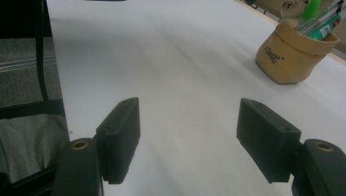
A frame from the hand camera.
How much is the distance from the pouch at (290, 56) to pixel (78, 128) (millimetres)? 282 mm
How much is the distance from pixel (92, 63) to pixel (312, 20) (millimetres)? 307 mm
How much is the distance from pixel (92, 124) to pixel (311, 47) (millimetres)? 281 mm
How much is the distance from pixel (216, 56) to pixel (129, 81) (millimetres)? 159 mm
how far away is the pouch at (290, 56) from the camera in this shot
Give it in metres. 0.25 m
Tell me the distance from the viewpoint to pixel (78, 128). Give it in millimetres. 170 mm
